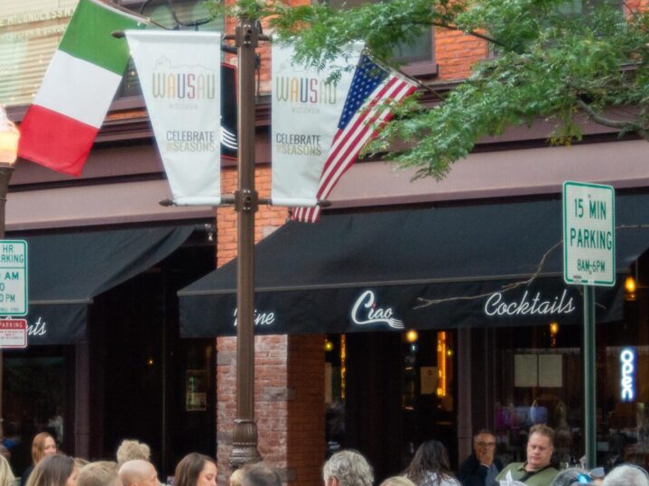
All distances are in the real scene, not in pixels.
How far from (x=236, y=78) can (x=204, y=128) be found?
78.7 inches

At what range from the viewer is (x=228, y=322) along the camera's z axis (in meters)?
15.2

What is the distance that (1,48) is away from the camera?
18.8 metres

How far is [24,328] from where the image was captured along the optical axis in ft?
46.5

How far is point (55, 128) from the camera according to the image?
1483cm

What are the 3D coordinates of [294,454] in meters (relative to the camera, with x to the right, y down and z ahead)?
(-0.30, 2.13, 16.46)

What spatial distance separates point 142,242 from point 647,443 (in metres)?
5.54

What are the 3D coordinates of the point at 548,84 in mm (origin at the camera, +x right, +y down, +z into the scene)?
(1448, -1027, 10627)

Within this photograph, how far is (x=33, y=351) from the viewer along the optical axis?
19.2m

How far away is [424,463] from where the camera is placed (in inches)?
481

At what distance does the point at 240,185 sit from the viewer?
13.0m

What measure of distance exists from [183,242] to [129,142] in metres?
1.23

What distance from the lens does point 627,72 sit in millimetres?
13133

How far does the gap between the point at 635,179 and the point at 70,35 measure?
5208mm

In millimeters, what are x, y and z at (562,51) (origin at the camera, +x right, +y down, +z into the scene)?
(1536, -1233, 10591)

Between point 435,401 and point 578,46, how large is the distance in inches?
284

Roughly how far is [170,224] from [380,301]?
3.75 metres

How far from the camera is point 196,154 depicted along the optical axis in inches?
534

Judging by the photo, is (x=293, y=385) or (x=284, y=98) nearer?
(x=284, y=98)
